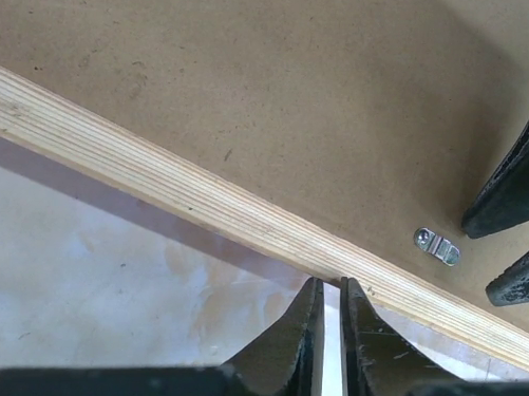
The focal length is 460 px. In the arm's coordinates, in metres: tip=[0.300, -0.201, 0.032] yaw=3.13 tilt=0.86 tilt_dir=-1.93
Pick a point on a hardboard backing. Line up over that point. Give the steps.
Hardboard backing: pixel (341, 89)
Where the gripper would land: (331, 290)
Error right in the image ≈ 0.008 m
Error up in the image ≈ 0.068 m
Image right, in the arm's axes = (cos(yaw), sin(yaw)) = (cos(3.13), sin(3.13)) = (-1.000, 0.012)
Image up, in the arm's axes = (-sin(yaw), cos(yaw)) = (-0.012, -1.000)
Move = error right · image right + error up · image up = 0.008 · (-1.000, 0.012) + 0.068 · (-0.012, -1.000) = (-0.009, -0.068) m
Goal = tip + move = (0.300, -0.201) + (-0.009, -0.068) = (0.291, -0.269) m
Length of the move = √((-0.009)² + (-0.068)²) = 0.069 m
Lined up before moving (within 0.02 m)? 0.069 ≥ 0.02, so no
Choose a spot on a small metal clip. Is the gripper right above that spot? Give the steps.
Small metal clip: pixel (431, 242)
Where the gripper would land: (331, 290)
Error right in the image ≈ 0.047 m
Error up in the image ≈ 0.013 m
Image right, in the arm's axes = (cos(yaw), sin(yaw)) = (cos(3.13), sin(3.13)) = (-1.000, 0.012)
Image up, in the arm's axes = (-sin(yaw), cos(yaw)) = (-0.012, -1.000)
Move = error right · image right + error up · image up = 0.047 · (-1.000, 0.012) + 0.013 · (-0.012, -1.000) = (-0.047, -0.012) m
Goal = tip + move = (0.300, -0.201) + (-0.047, -0.012) = (0.253, -0.213) m
Length of the move = √((-0.047)² + (-0.012)²) = 0.049 m
Lined up (within 0.02 m)? 0.049 ≥ 0.02, so no
